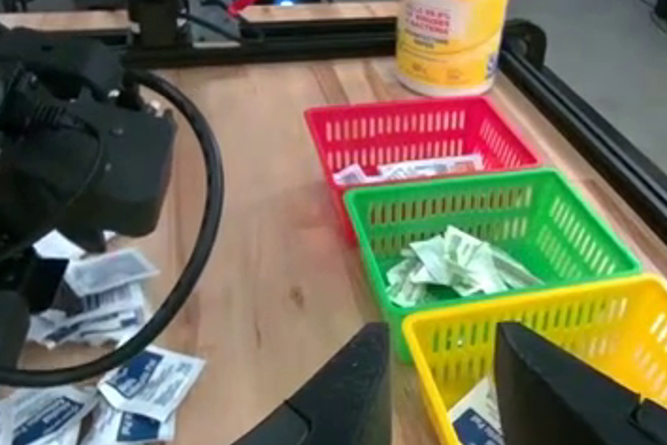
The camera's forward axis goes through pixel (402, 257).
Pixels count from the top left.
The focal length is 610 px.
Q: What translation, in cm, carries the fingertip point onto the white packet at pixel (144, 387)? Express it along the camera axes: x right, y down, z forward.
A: (-14.7, 5.4, 21.6)
